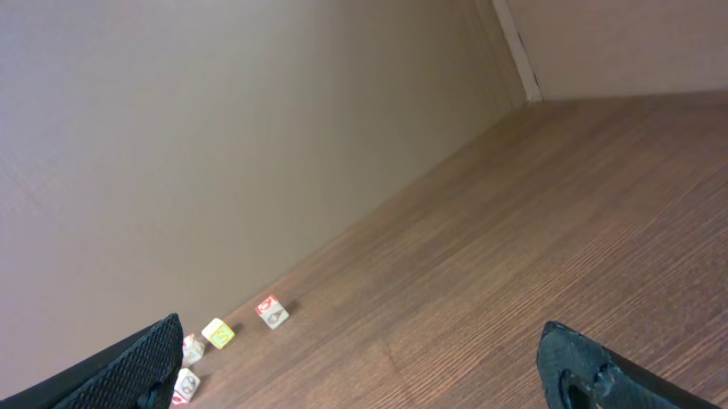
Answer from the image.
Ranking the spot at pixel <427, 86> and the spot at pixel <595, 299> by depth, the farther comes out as the spot at pixel <427, 86>.
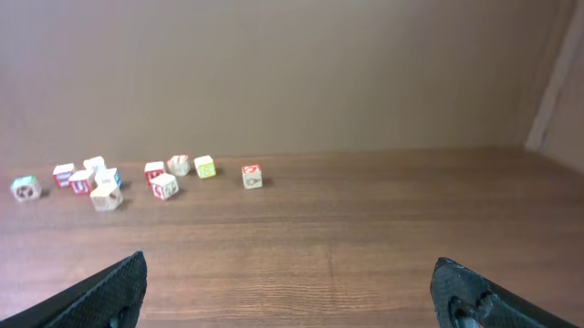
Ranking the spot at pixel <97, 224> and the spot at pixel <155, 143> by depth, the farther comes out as the spot at pixel <155, 143>.
